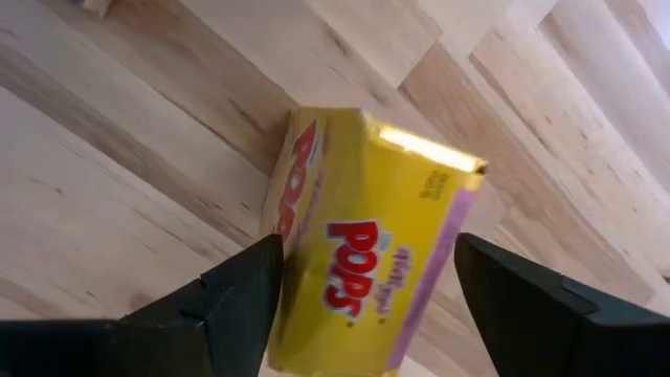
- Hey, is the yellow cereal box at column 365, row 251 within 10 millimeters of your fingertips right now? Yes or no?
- No.
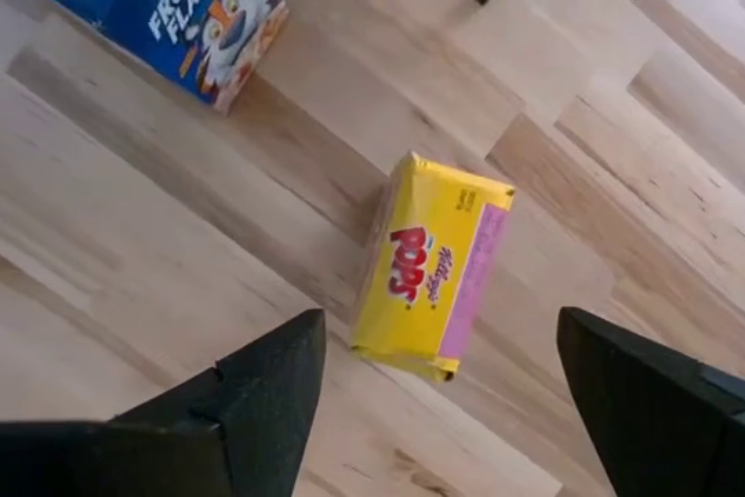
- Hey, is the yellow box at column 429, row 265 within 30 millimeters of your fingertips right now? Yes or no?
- No.
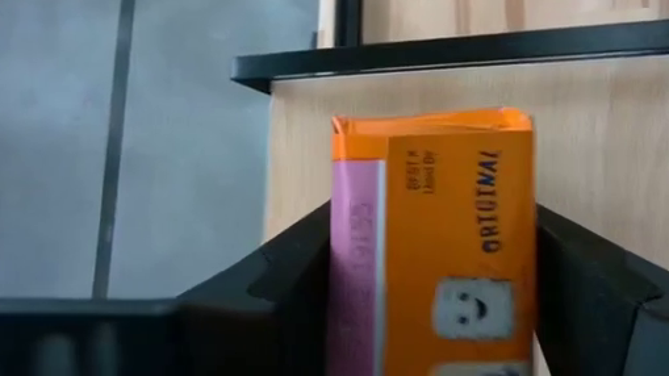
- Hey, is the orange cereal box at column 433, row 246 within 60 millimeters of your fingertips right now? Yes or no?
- Yes.
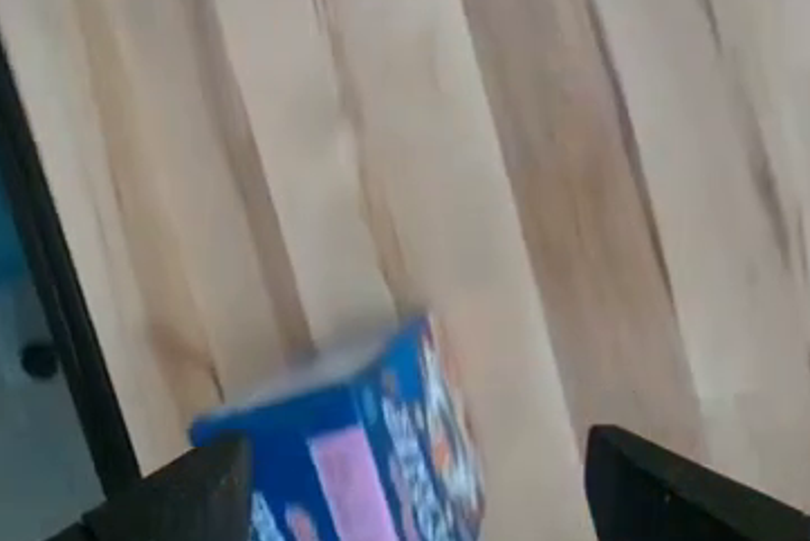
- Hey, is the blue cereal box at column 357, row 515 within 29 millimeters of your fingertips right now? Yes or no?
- No.
